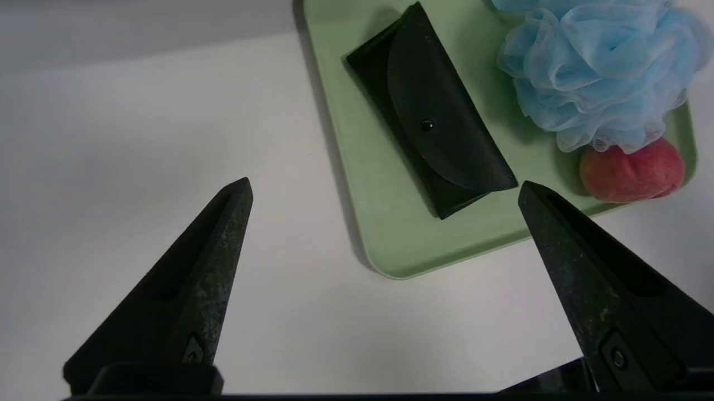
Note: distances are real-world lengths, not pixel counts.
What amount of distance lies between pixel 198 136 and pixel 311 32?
0.126m

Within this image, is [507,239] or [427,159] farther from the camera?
[507,239]

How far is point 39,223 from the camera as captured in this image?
261mm

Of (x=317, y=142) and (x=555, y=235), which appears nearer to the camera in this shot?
(x=555, y=235)

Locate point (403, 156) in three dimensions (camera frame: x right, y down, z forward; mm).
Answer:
(41, -41, 320)

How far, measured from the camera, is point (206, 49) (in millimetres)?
285

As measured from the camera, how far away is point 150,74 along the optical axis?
277 mm

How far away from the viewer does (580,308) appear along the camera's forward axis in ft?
0.295

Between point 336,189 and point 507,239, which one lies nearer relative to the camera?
point 336,189

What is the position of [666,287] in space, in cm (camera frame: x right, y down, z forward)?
(6.6, 1.8, 7.6)

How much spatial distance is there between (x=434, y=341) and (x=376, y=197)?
144 millimetres

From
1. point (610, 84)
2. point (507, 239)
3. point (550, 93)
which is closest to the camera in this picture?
point (610, 84)

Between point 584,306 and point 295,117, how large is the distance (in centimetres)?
25.7

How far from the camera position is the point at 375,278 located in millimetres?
317

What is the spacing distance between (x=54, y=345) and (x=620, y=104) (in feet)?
1.487

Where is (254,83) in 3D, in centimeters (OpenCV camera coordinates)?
(-8.4, -9.8, 29.3)

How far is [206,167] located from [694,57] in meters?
0.386

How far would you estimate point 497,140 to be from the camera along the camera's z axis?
1.118 feet

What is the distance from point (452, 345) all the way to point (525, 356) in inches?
3.22

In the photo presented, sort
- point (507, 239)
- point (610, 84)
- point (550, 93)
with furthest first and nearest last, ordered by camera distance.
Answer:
point (507, 239)
point (550, 93)
point (610, 84)

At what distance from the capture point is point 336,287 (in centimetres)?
30.9

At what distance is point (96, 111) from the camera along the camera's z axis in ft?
0.881

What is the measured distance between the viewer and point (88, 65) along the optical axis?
0.876 feet
